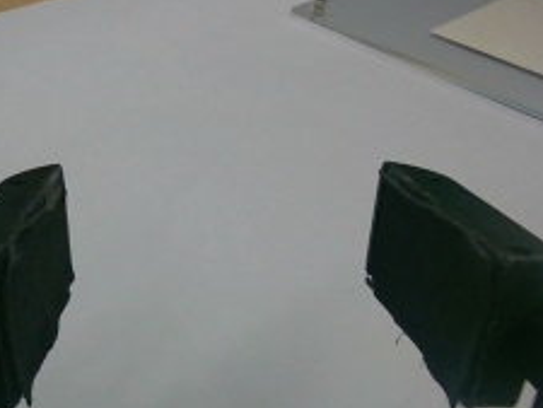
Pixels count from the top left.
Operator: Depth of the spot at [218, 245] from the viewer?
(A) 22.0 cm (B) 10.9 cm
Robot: (A) 22.0 cm
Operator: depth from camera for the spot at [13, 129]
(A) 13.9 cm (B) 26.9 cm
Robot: (B) 26.9 cm
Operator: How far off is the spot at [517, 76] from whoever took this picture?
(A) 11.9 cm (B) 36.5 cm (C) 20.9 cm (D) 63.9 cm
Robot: (B) 36.5 cm
